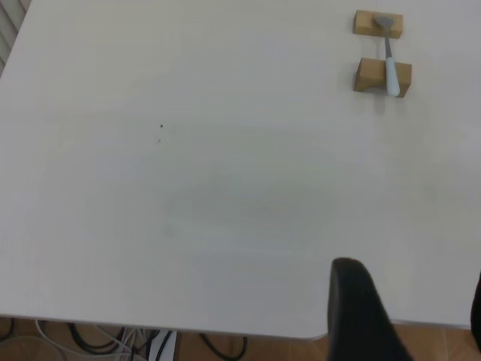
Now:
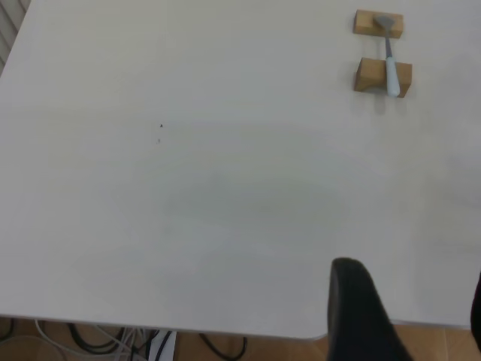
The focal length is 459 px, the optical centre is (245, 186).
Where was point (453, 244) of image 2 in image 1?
[453, 244]
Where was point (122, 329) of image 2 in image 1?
[122, 330]
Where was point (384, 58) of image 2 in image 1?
[384, 58]
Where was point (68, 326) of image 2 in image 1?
[68, 326]
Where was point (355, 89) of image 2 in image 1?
[354, 89]
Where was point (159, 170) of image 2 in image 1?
[159, 170]
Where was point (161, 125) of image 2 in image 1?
[162, 125]
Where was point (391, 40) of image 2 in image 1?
[390, 40]
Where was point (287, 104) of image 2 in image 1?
[287, 104]
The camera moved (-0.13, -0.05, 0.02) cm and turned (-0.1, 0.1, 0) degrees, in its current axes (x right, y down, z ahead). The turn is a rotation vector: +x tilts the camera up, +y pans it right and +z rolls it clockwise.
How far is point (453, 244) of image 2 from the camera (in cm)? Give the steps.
Same point in image 1: (453, 244)
Lens distortion: small
With the camera's turn undone = (453, 244) rotated by (0.1, -0.1, 0) degrees = (452, 243)
Shift in x = 452 - 453 = -1 px, too small to triangulate
Depth by eye ≈ 49.4 cm
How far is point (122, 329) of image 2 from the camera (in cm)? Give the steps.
Same point in image 1: (122, 330)
Lens distortion: small
With the camera's turn undone = (122, 330) rotated by (0.1, -0.1, 0) degrees = (121, 329)
Shift in x = 121 - 122 = -1 px, too small to triangulate
Depth by eye ≈ 131.8 cm
